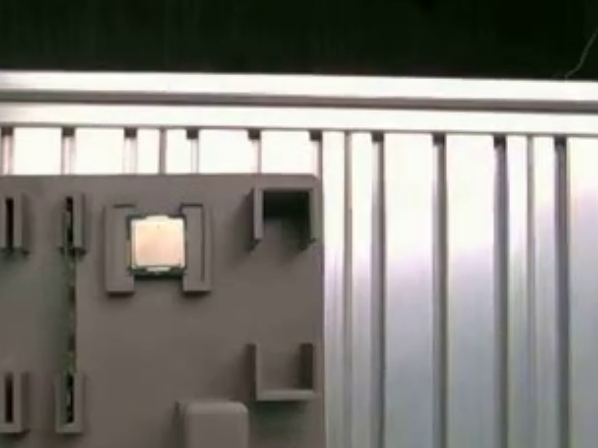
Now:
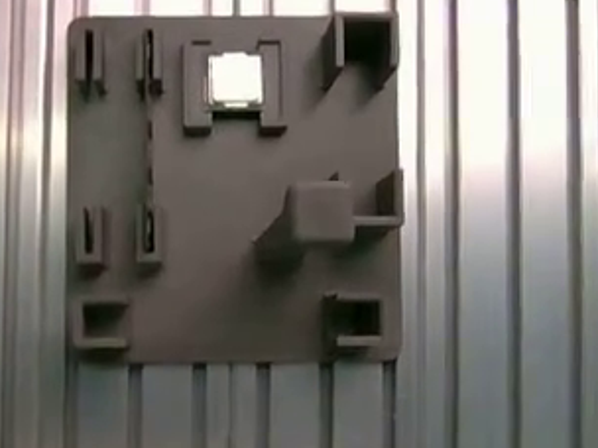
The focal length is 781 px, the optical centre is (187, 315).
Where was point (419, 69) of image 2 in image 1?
[347, 223]
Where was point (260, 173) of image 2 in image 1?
[182, 336]
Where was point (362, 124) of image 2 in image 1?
[287, 282]
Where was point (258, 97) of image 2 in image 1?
[180, 261]
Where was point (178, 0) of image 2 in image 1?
[103, 158]
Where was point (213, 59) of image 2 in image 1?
[135, 223]
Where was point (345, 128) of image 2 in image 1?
[269, 288]
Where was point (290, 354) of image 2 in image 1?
out of view
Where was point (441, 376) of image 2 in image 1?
out of view
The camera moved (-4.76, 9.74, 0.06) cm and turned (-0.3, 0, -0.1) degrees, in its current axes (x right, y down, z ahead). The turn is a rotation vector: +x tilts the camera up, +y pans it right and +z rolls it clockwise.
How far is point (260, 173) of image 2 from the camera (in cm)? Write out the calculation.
In image 1: (182, 336)
Lens distortion: small
Without the rotation = (182, 336) rotated by (0.3, 0, 0.1) degrees = (182, 332)
Parallax in y = 332 - 173 = 159 px
Pixels from centre = 332 - 315 = 17 px
Depth = (focal length * move down - pixels from centre * move ahead) / parallax = (781 * 9.74 - 17 * 0.06) / 159 = (7606.94 - 1.02) / 159 = 7605.92 / 159 = 47.8 cm
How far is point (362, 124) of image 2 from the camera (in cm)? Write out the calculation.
In image 1: (287, 282)
Lens distortion: small
Without the rotation = (287, 282) rotated by (0.3, 0, 0.1) degrees = (287, 278)
Parallax in y = 278 - 124 = 154 px
Pixels from centre = 278 - 315 = -37 px
Depth = (focal length * move down - pixels from centre * move ahead) / parallax = (781 * 9.74 - (-37) * 0.06) / 154 = (7606.94 - (-2.22)) / 154 = 7609.16 / 154 = 49.4 cm
